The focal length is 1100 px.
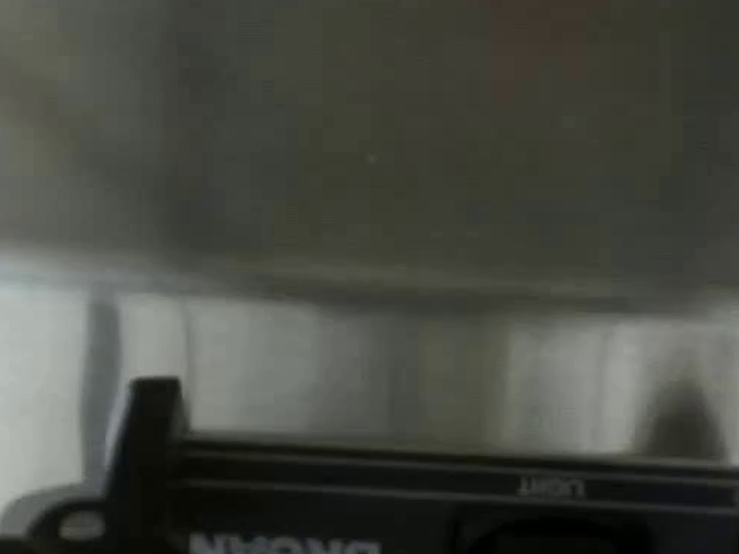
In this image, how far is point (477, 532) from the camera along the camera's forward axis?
171mm

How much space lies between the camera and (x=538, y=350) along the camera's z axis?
18.1 centimetres

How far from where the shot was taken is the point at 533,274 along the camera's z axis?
0.178m

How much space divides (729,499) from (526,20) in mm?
88

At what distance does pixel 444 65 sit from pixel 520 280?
0.159 ft

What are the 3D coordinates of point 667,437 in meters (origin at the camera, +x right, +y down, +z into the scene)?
(0.047, 0.026, 0.181)

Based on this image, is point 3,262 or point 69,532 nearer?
point 69,532

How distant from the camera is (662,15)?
0.447 ft

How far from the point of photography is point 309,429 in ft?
0.564

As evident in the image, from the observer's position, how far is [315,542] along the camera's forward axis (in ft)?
0.551

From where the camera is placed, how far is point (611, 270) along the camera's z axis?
0.178m

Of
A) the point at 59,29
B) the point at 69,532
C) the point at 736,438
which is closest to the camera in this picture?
the point at 69,532

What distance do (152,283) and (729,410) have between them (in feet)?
0.312

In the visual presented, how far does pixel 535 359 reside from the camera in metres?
0.180

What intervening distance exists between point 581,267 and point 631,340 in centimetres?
1.6

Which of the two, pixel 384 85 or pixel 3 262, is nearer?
pixel 384 85

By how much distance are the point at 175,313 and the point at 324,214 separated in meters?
0.029

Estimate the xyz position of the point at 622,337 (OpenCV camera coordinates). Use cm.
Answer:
(4.1, 1.0, 18.3)

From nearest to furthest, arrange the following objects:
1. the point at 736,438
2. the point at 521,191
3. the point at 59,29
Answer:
the point at 59,29, the point at 521,191, the point at 736,438

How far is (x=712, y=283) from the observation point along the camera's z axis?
0.597 feet

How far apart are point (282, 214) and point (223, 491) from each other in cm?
4.3

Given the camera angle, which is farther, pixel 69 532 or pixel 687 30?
pixel 687 30

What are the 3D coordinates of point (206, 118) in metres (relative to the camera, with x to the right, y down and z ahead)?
(-0.022, -0.021, 0.148)
